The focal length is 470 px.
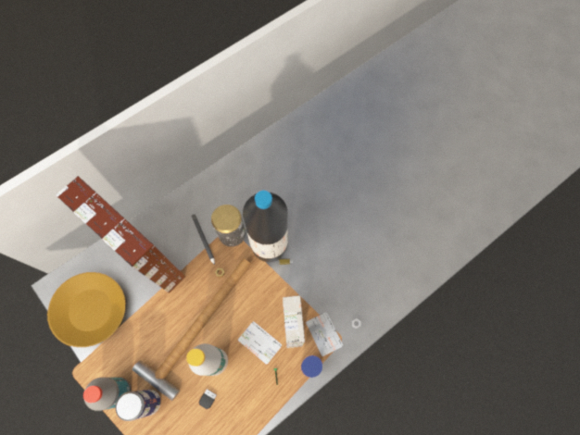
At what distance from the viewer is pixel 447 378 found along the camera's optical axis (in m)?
1.868

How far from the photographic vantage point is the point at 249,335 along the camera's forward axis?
1069 mm

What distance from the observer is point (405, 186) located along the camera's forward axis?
3.913 ft

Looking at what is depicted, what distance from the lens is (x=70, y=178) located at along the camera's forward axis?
106.0 cm

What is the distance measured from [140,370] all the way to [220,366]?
0.646 feet

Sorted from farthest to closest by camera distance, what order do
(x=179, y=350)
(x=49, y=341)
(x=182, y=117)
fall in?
(x=49, y=341) → (x=182, y=117) → (x=179, y=350)

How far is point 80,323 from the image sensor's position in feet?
3.528

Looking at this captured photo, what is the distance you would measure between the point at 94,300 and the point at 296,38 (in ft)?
2.614

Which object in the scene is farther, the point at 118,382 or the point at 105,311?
the point at 105,311

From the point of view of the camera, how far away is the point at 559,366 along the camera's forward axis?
6.176ft

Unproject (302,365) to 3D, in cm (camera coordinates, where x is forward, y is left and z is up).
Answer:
(99.6, -2.7, -31.5)

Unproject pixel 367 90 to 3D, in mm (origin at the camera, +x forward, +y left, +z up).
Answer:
(1284, -212, 348)

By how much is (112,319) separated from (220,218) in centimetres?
33.9

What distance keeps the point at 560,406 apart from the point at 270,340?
1.454 metres

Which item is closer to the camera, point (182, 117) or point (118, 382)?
point (118, 382)

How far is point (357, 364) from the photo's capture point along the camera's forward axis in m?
1.885

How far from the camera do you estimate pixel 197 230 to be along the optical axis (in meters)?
1.142
